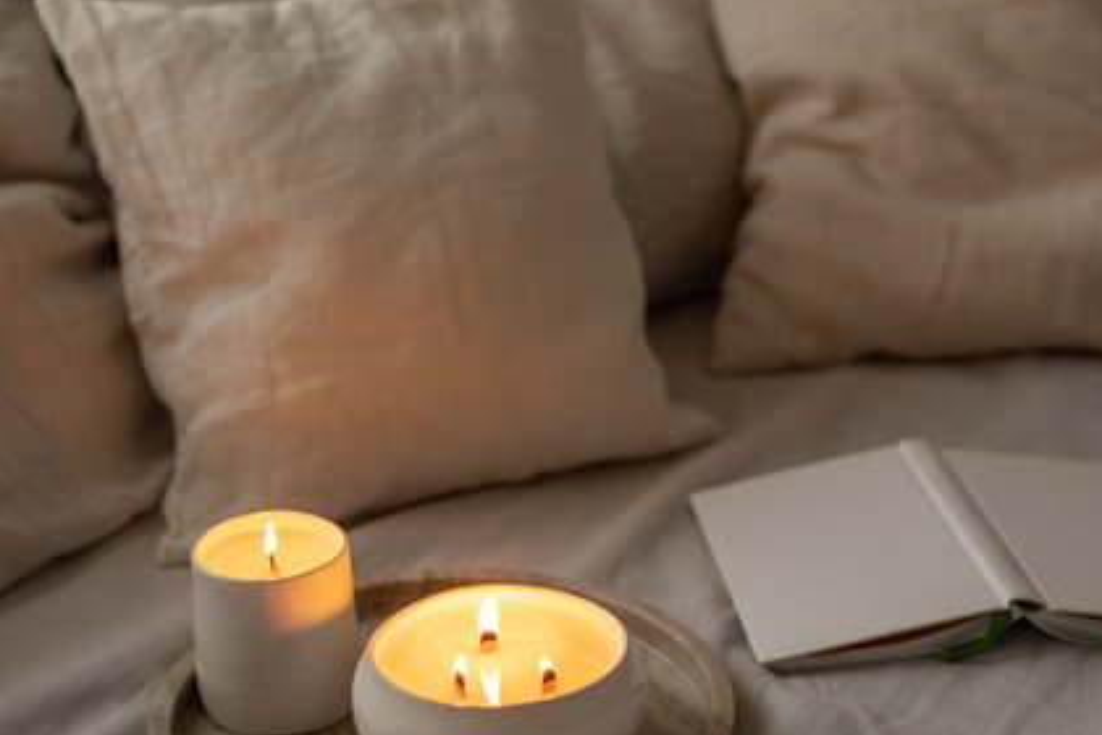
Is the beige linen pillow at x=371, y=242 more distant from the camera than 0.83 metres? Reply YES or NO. YES
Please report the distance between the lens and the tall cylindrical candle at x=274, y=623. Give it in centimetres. Roughly 116.1 centimetres from the viewpoint.
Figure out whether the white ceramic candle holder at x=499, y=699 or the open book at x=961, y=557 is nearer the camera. I'd say the white ceramic candle holder.
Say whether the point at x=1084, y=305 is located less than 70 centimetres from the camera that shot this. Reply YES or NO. NO
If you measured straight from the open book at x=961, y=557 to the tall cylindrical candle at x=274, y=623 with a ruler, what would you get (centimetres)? I'd say 42.2 centimetres.
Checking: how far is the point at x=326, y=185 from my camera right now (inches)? About 56.7 inches from the camera.
